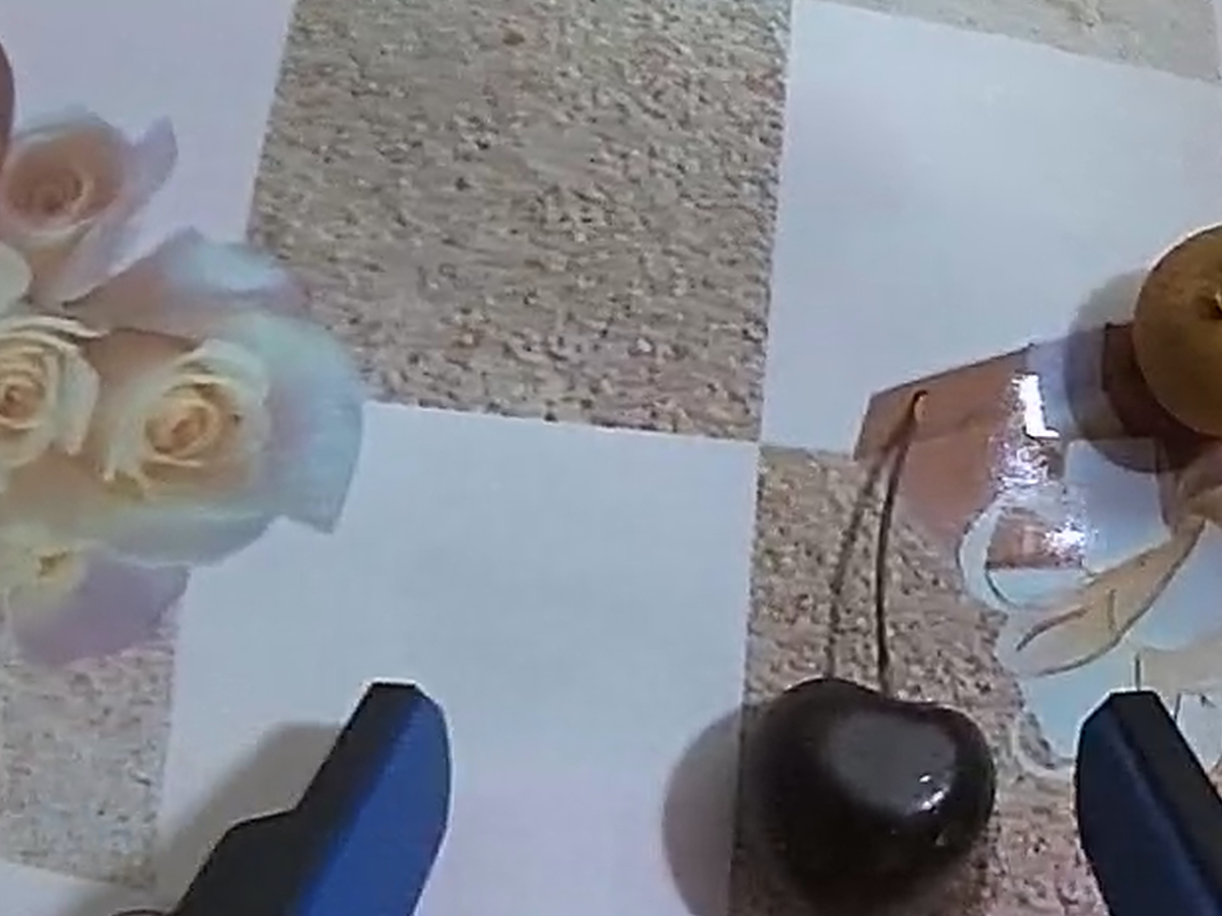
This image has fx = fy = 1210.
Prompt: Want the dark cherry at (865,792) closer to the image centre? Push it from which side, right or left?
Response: Right.

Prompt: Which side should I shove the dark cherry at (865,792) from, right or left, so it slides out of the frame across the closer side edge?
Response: Left.

